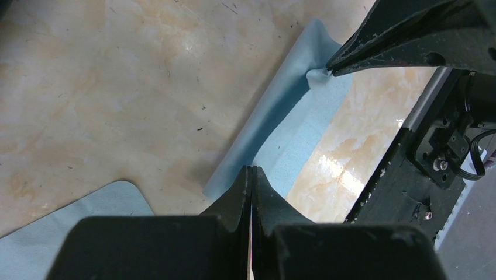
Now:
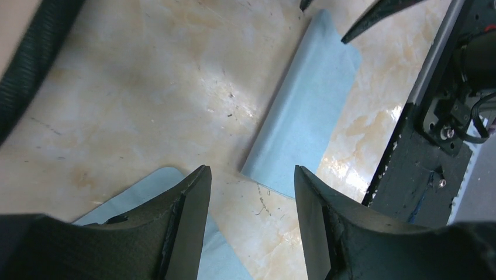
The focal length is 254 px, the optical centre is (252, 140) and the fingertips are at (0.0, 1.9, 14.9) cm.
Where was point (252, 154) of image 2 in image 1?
[220, 172]
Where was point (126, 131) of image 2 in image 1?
[78, 139]
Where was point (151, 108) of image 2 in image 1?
[109, 115]
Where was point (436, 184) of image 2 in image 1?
[421, 216]
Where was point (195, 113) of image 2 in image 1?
[159, 124]
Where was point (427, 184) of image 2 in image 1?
[412, 216]
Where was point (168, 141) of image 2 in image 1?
[126, 153]
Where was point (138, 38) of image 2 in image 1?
[99, 35]
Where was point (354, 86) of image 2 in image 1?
[345, 105]
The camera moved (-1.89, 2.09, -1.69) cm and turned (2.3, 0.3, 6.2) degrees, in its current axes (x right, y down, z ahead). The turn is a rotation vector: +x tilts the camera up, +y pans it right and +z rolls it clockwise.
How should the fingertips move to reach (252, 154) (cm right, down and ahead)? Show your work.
In image 1: (220, 172)
Lens distortion: small
Without the rotation = (220, 172) rotated by (-2.3, -0.3, -6.2) degrees = (223, 186)
Parallax in y = 186 - 154 = 32 px
Pixels from centre = 186 - 140 = 46 px
Depth = (focal length × move down - pixels from centre × move ahead) / parallax = (254 × 2.09 - 46 × (-1.69)) / 32 = (530.86 - (-77.74)) / 32 = 608.6 / 32 = 19.0 cm
Right of the camera = (x - centre x) × depth / focal length = (252 - 252) × 19.0 / 254 = 0.0 cm
Down from the camera = (y - centre y) × depth / focal length = (154 - 140) × 19.0 / 254 = 1.0 cm
From the fingertips = (right, down, depth) - fingertips = (0.0, 1.0, 19.0) - (0.0, 1.9, 14.9) = (0.0, -0.9, 4.1) cm
Between the fingers? no
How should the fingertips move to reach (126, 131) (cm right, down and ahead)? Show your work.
In image 1: (78, 139)
Lens distortion: small
Without the rotation = (78, 139) rotated by (-2.3, -0.3, -6.2) degrees = (77, 168)
Parallax in x = 77 - 126 = -49 px
Pixels from centre = 77 - 252 = -175 px
Depth = (focal length × move right - pixels from centre × move ahead) / parallax = (254 × (-1.89) - (-175) × (-1.69)) / (-49) = (-480.06 - 295.75) / (-49) = -775.81 / (-49) = 15.8 cm
Right of the camera = (x - centre x) × depth / focal length = (126 - 252) × 15.8 / 254 = -7.8 cm
Down from the camera = (y - centre y) × depth / focal length = (131 - 140) × 15.8 / 254 = -0.6 cm
From the fingertips = (right, down, depth) - fingertips = (-7.8, -0.6, 15.8) - (0.0, 1.9, 14.9) = (-7.8, -2.5, 0.9) cm
Between the fingers? no
